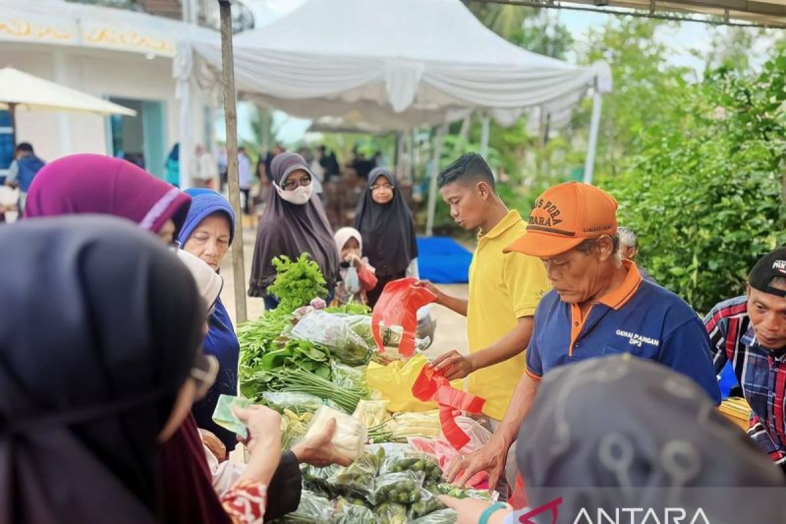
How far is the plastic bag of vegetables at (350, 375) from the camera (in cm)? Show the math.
Endpoints: (331, 375), (364, 375)
Real size ≈ 17.5 cm
Size in the image = 364 - 331 = 33 px
Focal length ≈ 580 px
Depth = focal length · real size / size in the image = 580 · 17.5 / 33 = 307.6 cm
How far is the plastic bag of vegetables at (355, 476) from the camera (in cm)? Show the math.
Endpoints: (330, 488), (384, 451)
Real size ≈ 22.8 cm
Size in the image = √((384 - 330)² + (488 - 451)²) = 65 px
Depth = focal length · real size / size in the image = 580 · 22.8 / 65 = 203.4 cm
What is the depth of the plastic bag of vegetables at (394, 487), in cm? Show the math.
Endpoints: (373, 487), (421, 487)
Real size ≈ 16.3 cm
Size in the image = 421 - 373 = 48 px
Depth = focal length · real size / size in the image = 580 · 16.3 / 48 = 197.0 cm
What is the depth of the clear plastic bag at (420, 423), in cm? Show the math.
Endpoints: (393, 430), (440, 426)
Real size ≈ 21.2 cm
Size in the image = √((440 - 393)² + (430 - 426)²) = 47 px
Depth = focal length · real size / size in the image = 580 · 21.2 / 47 = 261.6 cm
